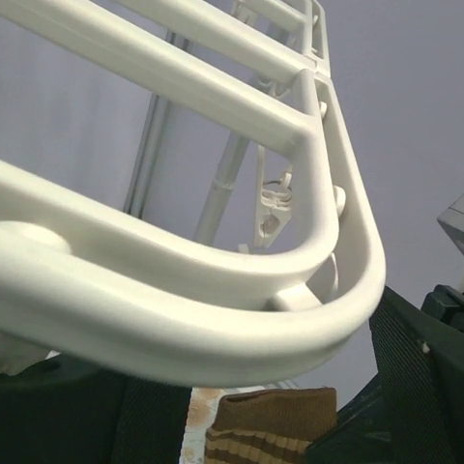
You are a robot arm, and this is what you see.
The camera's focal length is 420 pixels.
How far do the fingertips need to slide left or right to match up with the brown dark-striped sock near (270, 422) (inches)? 0.4 inches to the left
How far back from the lens is the brown dark-striped sock near (270, 422) (inches)? 9.0 inches
